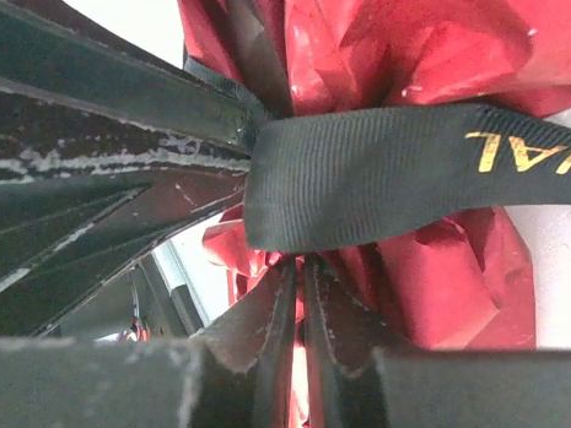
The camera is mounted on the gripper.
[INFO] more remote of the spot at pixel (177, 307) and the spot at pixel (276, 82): the spot at pixel (177, 307)
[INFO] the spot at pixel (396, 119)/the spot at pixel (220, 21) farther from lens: the spot at pixel (220, 21)
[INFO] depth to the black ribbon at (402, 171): 0.09 m
